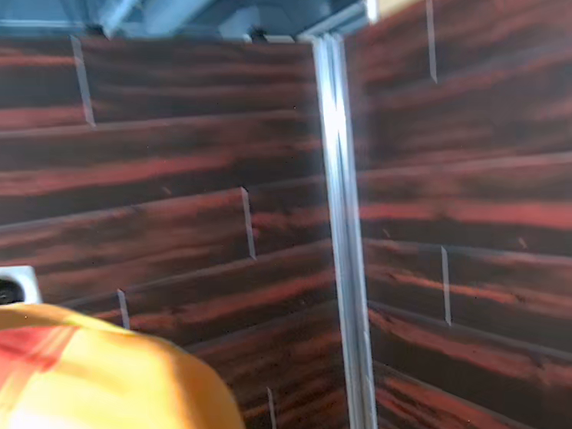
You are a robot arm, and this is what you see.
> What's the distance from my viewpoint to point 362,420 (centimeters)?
That's 99.1 cm.
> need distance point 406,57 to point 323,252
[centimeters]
I'd say 35.9 cm.
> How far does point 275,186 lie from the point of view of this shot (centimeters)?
Approximately 92.0 cm.
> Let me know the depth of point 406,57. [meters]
Somewhere near 0.780 m.
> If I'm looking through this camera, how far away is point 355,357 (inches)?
38.6 in from the camera.
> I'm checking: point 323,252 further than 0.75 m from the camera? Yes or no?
yes
